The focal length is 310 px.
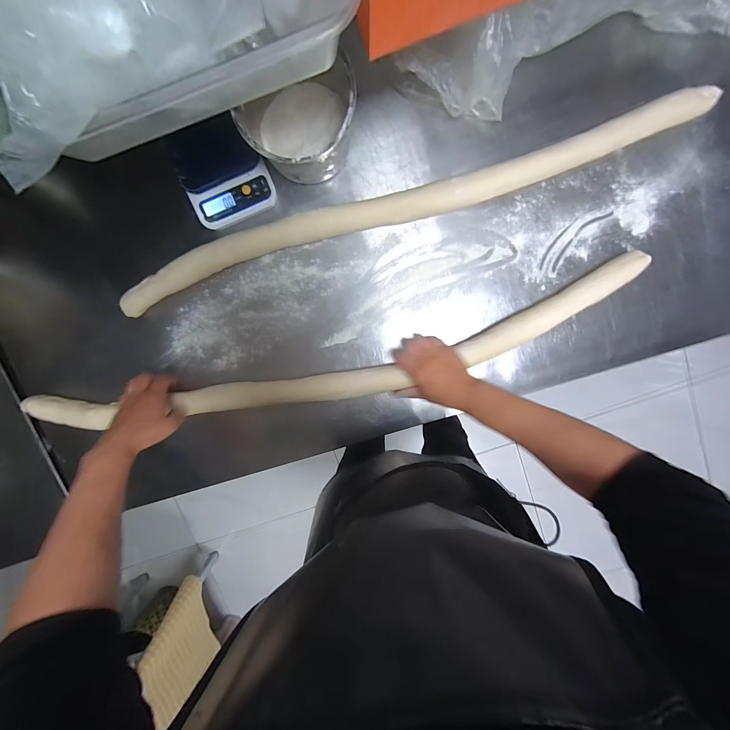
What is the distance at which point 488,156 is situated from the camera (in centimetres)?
51.6

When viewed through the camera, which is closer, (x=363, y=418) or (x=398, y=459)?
(x=363, y=418)

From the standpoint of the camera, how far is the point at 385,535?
302 mm

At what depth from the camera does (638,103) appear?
1.568ft

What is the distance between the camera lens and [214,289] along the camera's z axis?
54.4 cm

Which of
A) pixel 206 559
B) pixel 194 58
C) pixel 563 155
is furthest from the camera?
pixel 206 559

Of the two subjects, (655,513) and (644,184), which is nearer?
(655,513)

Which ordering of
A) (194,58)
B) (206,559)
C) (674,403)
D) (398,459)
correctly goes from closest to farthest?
(194,58) < (398,459) < (674,403) < (206,559)

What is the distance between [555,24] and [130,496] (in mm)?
963

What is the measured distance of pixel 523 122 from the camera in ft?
1.62

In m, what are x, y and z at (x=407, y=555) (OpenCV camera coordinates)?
(0.037, 0.166, 0.268)

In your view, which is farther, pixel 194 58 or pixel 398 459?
pixel 398 459

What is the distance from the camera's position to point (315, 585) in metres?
0.26

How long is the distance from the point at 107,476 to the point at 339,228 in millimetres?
470

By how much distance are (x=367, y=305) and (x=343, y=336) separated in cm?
7.0

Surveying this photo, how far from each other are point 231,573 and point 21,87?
1.81m

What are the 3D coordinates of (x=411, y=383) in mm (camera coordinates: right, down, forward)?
(76, 30, 504)

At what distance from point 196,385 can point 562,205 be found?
70.6 centimetres

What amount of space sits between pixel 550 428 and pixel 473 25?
0.51 metres

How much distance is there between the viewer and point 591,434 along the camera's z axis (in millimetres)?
358

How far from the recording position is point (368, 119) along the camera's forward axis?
50.0 centimetres

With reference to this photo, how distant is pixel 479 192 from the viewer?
1.557 feet

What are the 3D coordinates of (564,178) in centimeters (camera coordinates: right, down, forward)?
(32.6, -30.5, 50.4)
